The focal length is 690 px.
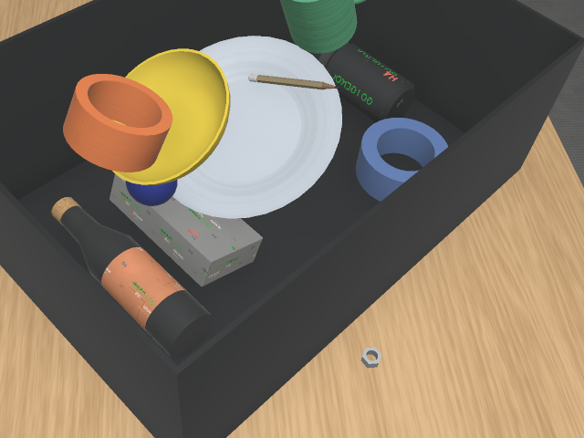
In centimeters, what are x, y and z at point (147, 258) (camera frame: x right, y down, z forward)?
(-15.7, 4.3, 75.3)

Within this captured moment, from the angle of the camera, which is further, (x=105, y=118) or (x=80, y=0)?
(x=80, y=0)

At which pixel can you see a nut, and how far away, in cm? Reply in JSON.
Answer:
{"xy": [371, 352], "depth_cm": 76.5}

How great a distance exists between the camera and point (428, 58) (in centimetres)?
96.8

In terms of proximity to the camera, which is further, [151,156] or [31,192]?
[31,192]

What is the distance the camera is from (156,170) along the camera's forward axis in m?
0.737

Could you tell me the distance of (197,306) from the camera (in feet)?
2.374

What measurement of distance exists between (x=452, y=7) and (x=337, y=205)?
0.967ft

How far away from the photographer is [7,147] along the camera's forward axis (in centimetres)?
78.9

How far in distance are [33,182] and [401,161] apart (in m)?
0.477

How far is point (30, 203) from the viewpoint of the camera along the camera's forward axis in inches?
33.49

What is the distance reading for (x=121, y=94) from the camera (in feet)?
2.398

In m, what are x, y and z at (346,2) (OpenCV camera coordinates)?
(0.061, -0.242, 0.777)

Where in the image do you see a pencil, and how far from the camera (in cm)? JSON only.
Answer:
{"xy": [290, 82], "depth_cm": 82.0}

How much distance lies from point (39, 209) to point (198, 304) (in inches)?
10.25

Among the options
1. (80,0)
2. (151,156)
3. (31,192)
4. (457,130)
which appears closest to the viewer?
(151,156)

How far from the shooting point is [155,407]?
611 mm

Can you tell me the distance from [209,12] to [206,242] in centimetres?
32.3

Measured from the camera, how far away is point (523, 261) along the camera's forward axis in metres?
0.866
